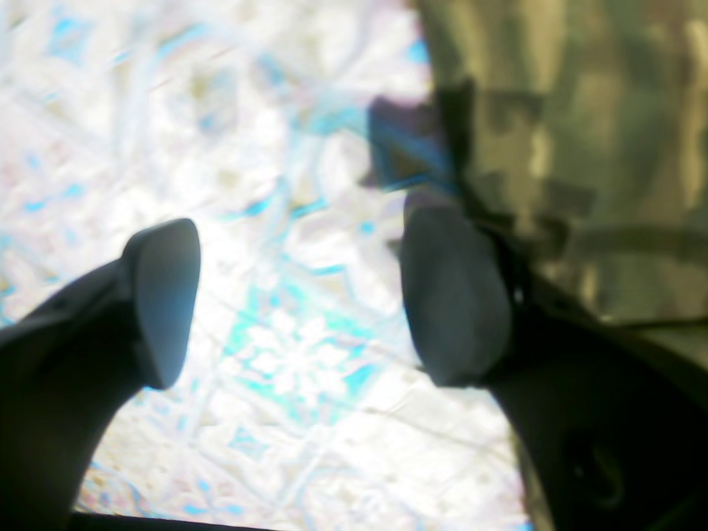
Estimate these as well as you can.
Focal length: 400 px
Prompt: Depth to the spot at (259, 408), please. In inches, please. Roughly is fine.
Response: The photo places the spot at (259, 408) at a depth of 10 inches.

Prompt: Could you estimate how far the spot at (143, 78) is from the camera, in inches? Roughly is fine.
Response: The range from the camera to the spot at (143, 78) is 8 inches.

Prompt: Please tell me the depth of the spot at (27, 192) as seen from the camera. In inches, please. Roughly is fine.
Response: The estimated depth of the spot at (27, 192) from the camera is 10 inches.

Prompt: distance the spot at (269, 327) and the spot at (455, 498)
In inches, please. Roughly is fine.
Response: The spot at (269, 327) and the spot at (455, 498) are 6 inches apart.

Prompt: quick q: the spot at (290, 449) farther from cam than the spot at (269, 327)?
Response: yes

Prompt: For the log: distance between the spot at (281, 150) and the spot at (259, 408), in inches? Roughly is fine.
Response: The Euclidean distance from the spot at (281, 150) to the spot at (259, 408) measures 7 inches.

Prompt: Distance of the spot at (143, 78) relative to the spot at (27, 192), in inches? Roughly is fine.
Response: The distance separating the spot at (27, 192) and the spot at (143, 78) is roughly 5 inches.

